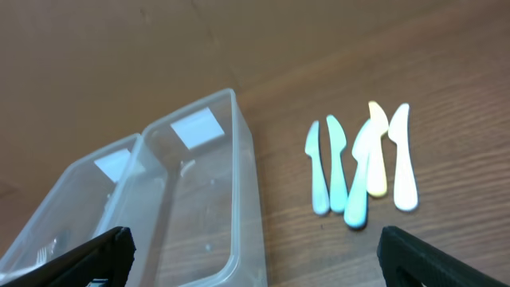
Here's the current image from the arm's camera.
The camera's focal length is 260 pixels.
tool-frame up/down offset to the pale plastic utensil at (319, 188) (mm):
down by 121
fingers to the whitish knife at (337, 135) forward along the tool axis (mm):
288
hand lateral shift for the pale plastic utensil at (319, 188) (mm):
right by 85
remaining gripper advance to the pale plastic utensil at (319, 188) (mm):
208
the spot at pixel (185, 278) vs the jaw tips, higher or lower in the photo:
lower
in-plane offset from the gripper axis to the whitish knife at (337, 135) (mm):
right by 126 / down by 80
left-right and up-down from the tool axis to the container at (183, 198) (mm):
left by 120 / down by 199
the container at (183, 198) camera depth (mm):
441
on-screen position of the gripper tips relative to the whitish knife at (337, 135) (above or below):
below
